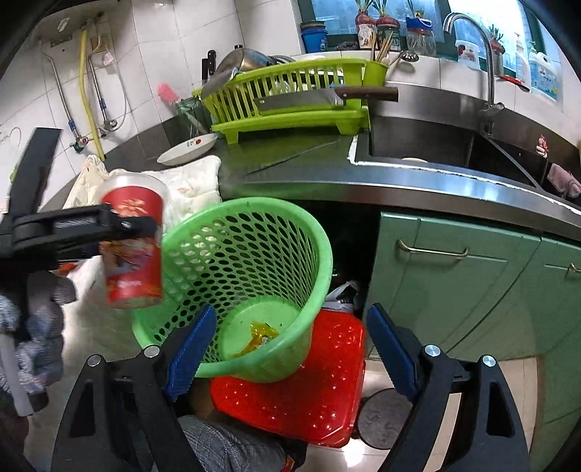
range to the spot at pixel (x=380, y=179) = 28.4 cm
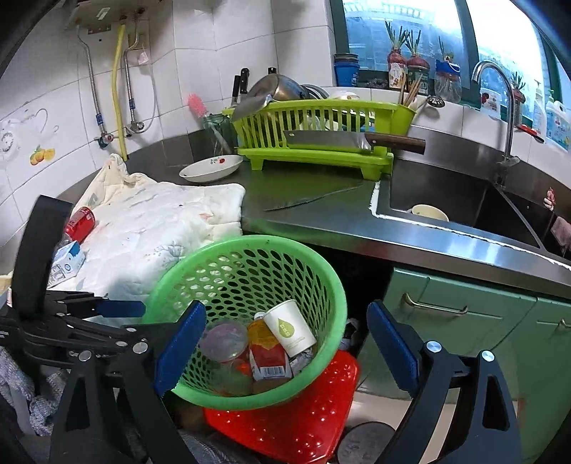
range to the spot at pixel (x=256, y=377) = 27.5 cm
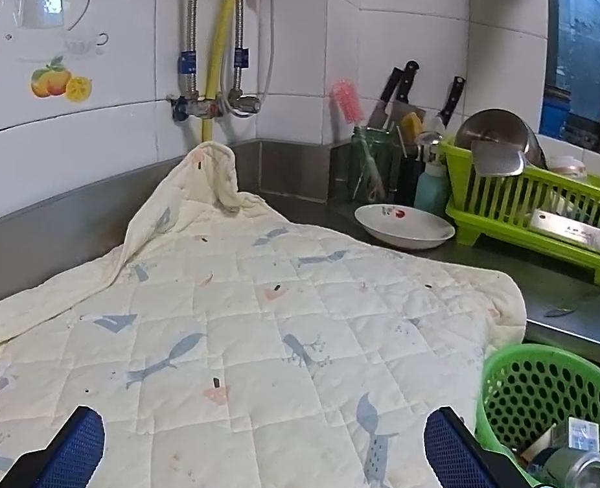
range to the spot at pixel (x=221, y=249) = 58.4 cm
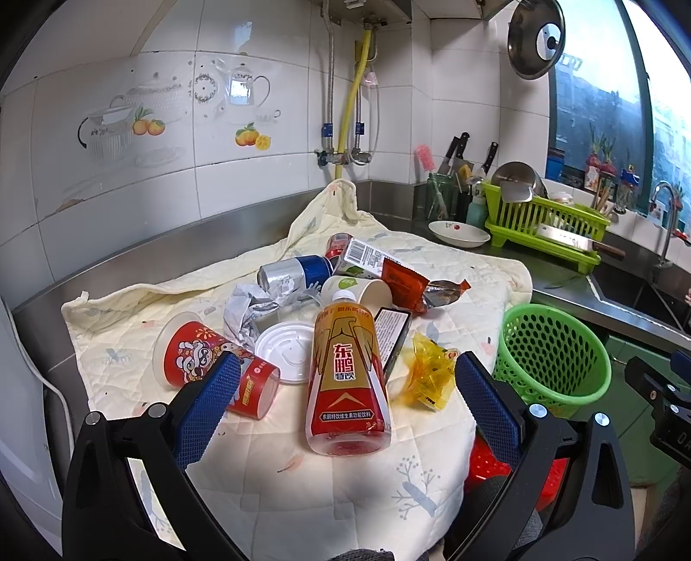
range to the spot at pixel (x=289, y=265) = 39.6 cm
